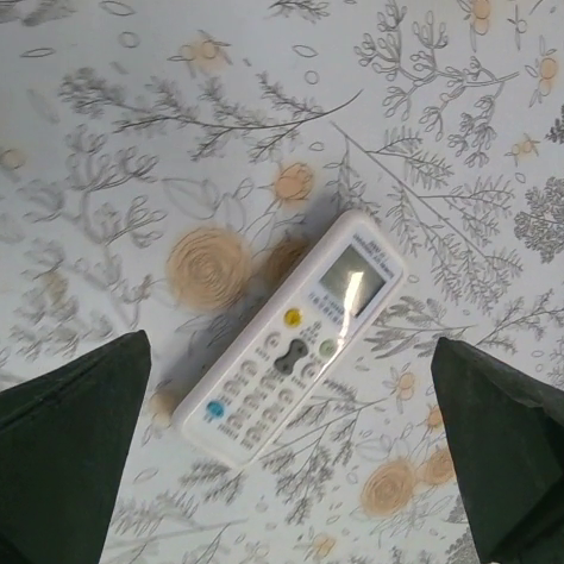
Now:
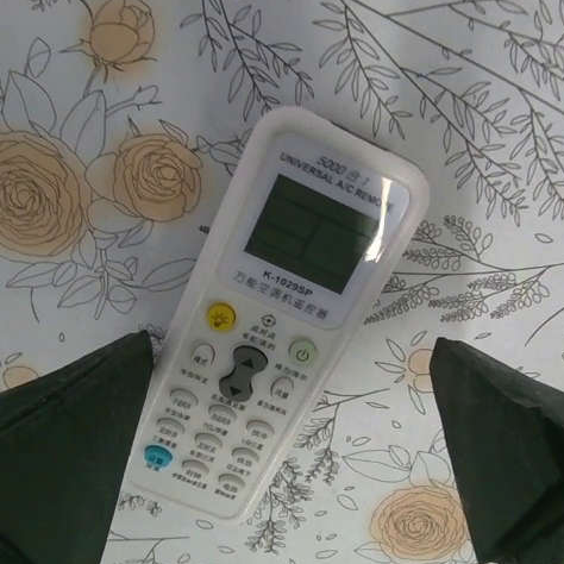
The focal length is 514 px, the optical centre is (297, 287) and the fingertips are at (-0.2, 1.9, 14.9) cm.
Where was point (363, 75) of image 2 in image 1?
[404, 223]
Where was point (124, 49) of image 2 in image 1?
[293, 192]
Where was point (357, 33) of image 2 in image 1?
[405, 203]
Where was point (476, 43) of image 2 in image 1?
[451, 215]
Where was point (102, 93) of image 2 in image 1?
[275, 214]
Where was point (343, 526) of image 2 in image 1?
[346, 496]
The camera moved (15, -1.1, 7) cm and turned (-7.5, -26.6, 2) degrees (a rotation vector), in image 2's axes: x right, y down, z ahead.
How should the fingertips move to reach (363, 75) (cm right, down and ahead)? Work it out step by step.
In image 1: (404, 223)
Lens distortion: small
Without the rotation = (404, 223) rotated by (7.5, 26.6, -2) degrees = (708, 117)
Disparity in x = 708 - 363 = 345 px
Pixels from centre = 708 - 297 = 411 px
Depth = (focal length * move right - pixels from centre * move ahead) / disparity = (514 * 15 - 411 * 7) / 345 = (7710 - 2877) / 345 = 4833 / 345 = 14.0 cm
Right of the camera = (x - centre x) * depth / focal length = (363 - 297) * 14.0 / 514 = 1.8 cm
Down from the camera = (y - centre y) * depth / focal length = (75 - 287) * 14.0 / 514 = -5.8 cm
From the fingertips = (right, down, depth) - fingertips = (1.8, -5.8, 14.0) - (-0.2, 1.9, 14.9) = (2.0, -7.7, -0.9) cm
Between the fingers? no
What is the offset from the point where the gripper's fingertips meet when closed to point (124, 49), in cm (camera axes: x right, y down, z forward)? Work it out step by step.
In image 1: (293, 192)
Lens distortion: small
Without the rotation = (293, 192) rotated by (7.5, 26.6, -2) degrees = (549, 99)
Disparity in x = 549 - 124 = 425 px
Pixels from centre = 549 - 297 = 252 px
Depth = (focal length * move right - pixels from centre * move ahead) / disparity = (514 * 15 - 252 * 7) / 425 = (7710 - 1764) / 425 = 5946 / 425 = 14.0 cm
Right of the camera = (x - centre x) * depth / focal length = (124 - 297) * 14.0 / 514 = -4.7 cm
Down from the camera = (y - centre y) * depth / focal length = (49 - 287) * 14.0 / 514 = -6.5 cm
From the fingertips = (right, down, depth) - fingertips = (-4.7, -6.5, 14.0) - (-0.2, 1.9, 14.9) = (-4.5, -8.4, -0.9) cm
Between the fingers? no
